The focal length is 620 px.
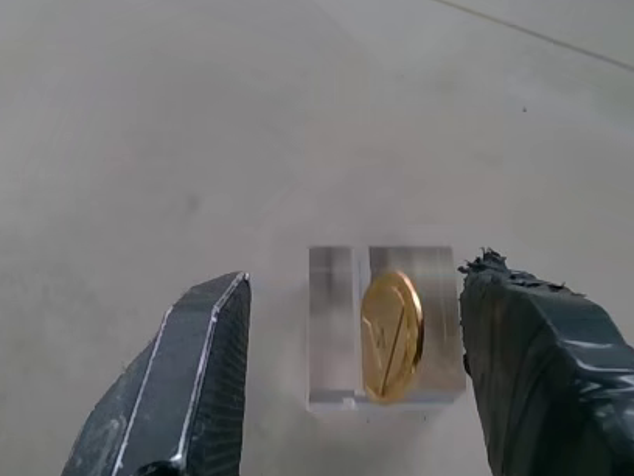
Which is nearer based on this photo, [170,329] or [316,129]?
[170,329]

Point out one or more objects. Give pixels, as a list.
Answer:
- clear block [379,325]

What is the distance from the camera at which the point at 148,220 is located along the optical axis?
15.7 cm

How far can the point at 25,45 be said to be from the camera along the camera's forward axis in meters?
0.18

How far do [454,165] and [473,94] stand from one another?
1.14 inches

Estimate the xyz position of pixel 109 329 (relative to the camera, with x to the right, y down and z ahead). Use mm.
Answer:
(-49, 21, 142)

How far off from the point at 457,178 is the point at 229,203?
62 mm

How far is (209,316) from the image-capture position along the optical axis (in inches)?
3.03

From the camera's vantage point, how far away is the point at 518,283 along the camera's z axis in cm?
8.5

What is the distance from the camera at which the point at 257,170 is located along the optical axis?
0.17 meters

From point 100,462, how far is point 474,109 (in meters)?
0.15

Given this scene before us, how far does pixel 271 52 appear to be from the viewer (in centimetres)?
18.9

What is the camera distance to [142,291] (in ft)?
0.48

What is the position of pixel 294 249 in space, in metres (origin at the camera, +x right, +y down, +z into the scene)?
(-0.005, 0.003, 0.153)

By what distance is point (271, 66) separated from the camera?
0.610ft

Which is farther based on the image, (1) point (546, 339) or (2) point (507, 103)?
(2) point (507, 103)

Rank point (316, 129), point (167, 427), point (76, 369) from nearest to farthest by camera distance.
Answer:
point (167, 427) → point (76, 369) → point (316, 129)

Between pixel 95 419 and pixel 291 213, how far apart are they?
0.319 feet
